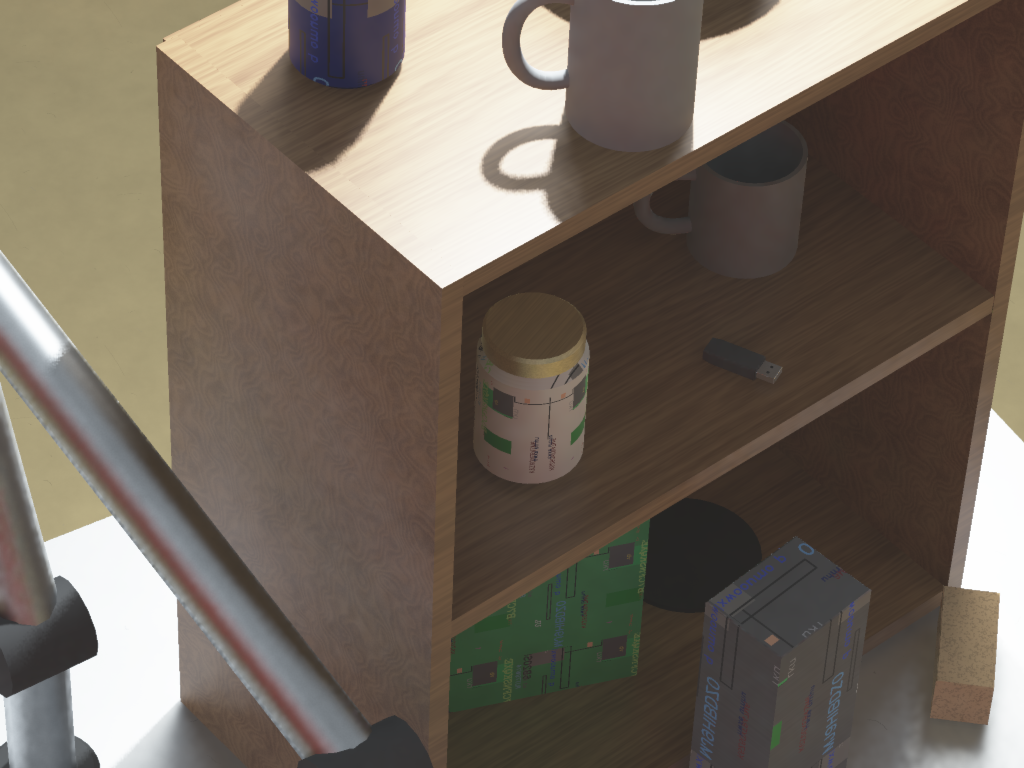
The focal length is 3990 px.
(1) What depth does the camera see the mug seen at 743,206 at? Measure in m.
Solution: roughly 2.43 m
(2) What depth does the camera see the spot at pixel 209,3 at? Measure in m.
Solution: roughly 4.38 m
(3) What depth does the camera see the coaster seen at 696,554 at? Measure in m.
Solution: roughly 2.66 m
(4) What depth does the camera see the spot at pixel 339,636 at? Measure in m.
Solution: roughly 2.35 m
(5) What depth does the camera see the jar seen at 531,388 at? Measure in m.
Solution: roughly 2.27 m
